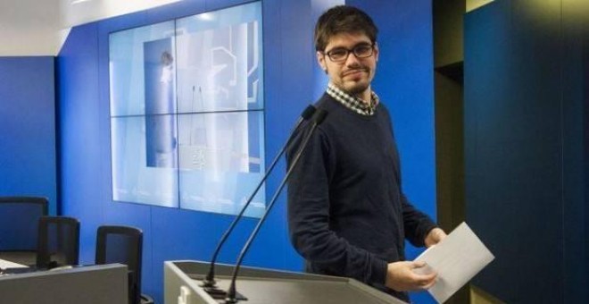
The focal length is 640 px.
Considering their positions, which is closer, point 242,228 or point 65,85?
point 242,228

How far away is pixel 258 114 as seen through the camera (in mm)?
4355

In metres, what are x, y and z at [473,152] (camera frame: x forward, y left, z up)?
(3.63, -1.01, 0.00)

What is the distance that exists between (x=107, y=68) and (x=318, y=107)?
4424 mm

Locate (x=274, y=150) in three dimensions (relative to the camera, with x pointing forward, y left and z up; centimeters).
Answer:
(422, 13, 1)

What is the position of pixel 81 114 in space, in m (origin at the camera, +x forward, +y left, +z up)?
(6.12, 2.03, 0.35)

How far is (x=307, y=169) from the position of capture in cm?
165

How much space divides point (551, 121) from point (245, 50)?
2266 millimetres

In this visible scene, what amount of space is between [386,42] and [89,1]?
3.39m

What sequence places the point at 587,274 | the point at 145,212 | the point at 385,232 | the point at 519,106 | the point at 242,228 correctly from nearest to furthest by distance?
1. the point at 385,232
2. the point at 587,274
3. the point at 519,106
4. the point at 242,228
5. the point at 145,212

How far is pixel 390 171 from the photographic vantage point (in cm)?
178

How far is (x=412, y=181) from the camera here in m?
3.67

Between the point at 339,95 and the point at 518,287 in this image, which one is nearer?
the point at 339,95

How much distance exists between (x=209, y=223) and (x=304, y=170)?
3.20 metres

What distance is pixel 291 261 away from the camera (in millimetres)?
4070

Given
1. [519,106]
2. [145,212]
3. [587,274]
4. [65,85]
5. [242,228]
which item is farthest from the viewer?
[65,85]

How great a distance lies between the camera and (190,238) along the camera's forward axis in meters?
4.92

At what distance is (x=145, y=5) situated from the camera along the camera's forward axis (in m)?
5.27

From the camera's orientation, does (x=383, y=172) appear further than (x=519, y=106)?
No

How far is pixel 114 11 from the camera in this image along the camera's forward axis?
563 cm

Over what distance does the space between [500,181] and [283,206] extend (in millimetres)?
1399

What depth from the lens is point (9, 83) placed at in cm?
650

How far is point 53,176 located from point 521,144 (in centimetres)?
488
